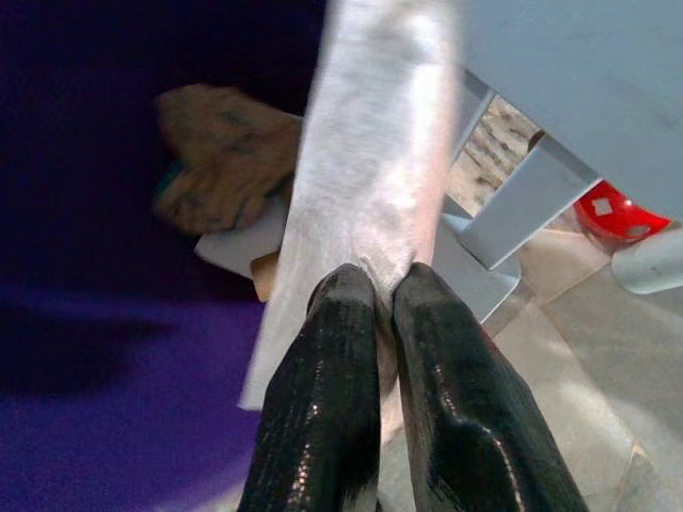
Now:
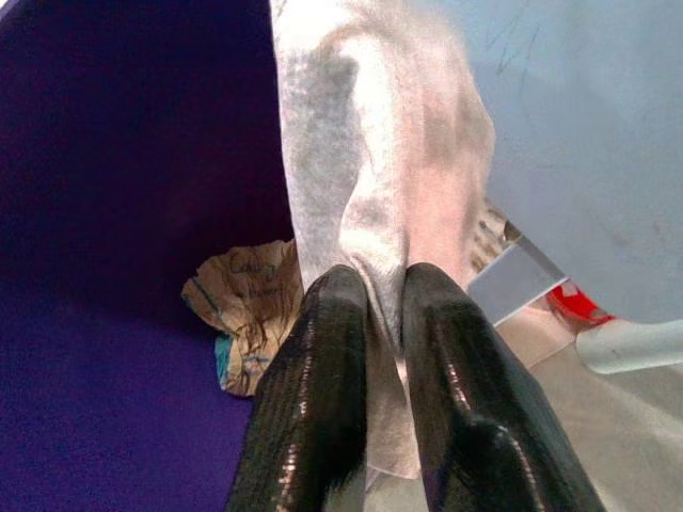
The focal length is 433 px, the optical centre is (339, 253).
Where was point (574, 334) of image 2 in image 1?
[609, 255]
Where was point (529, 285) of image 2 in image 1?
[557, 193]
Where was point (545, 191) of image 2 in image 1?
[571, 69]
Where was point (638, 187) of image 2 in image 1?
out of view
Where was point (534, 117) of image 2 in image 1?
out of view
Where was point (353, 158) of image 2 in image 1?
moved
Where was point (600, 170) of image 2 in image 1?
[644, 24]
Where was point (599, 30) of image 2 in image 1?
out of view
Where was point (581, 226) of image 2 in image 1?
[617, 108]
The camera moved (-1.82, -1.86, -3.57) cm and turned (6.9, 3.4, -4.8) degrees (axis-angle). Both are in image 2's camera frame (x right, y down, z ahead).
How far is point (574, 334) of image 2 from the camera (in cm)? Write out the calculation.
In image 1: (609, 255)
Lens distortion: small
Corrected for the turn = (609, 255) rotated by (-6.9, -3.4, 4.8) degrees = (574, 328)
Shift in y = 328 − 334 = -6 px, too small to triangulate
Estimated depth ≈ 77.9 cm
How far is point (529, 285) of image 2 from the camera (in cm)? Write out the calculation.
In image 1: (557, 193)
Lens distortion: small
Corrected for the turn = (557, 193) rotated by (-6.9, -3.4, 4.8) degrees = (526, 263)
Shift in y = 263 − 285 = -22 px
Pixels from centre = 263 − 253 = 10 px
Depth = (focal length × move down − pixels from centre × move ahead) ÷ shift = (433 × (-1.86) − 10 × (-3.57)) ÷ (-22) = (-805.38 − (-35.7)) ÷ (-22) = -769.68 ÷ (-22) = 35.0 cm
